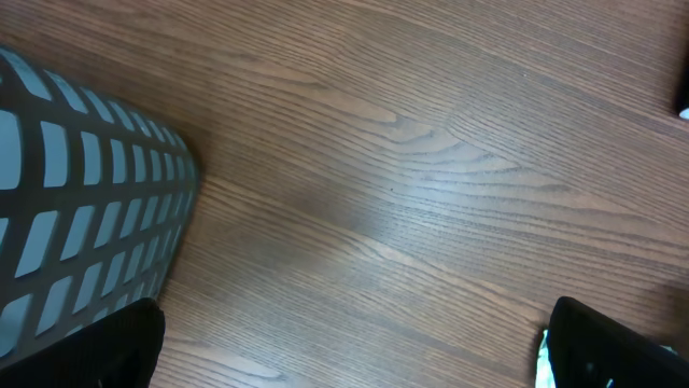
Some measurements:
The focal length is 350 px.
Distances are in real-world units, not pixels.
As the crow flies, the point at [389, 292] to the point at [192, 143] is 24.4 cm.
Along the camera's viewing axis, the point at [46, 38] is 33.5 cm out.
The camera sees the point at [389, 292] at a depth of 35.1 cm.
